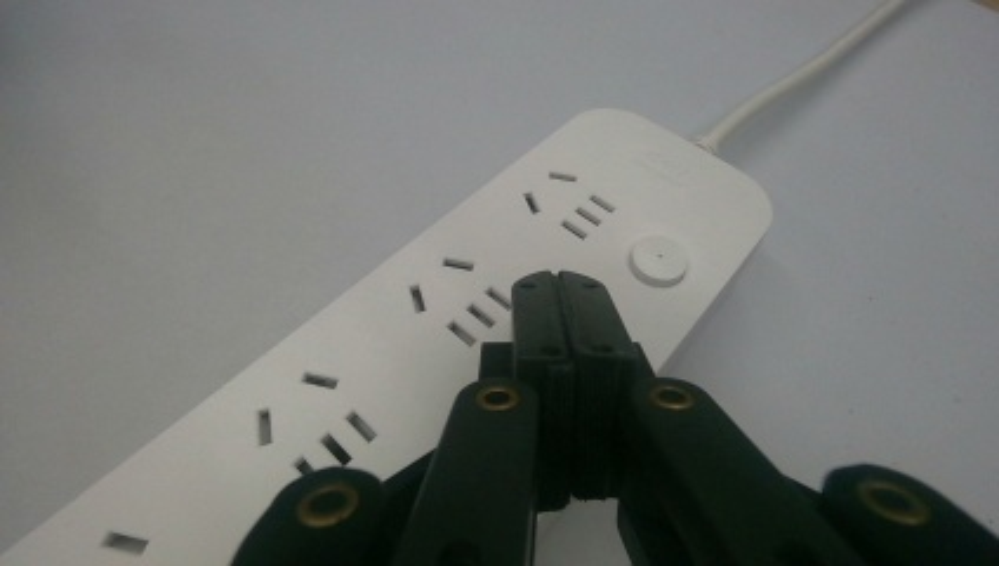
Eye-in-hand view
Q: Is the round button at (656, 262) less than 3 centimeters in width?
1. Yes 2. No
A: 1. Yes
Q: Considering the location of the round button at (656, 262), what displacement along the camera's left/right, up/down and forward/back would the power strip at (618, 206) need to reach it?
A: 0.7 centimeters to the right, 1.6 centimeters down, 1.3 centimeters back.
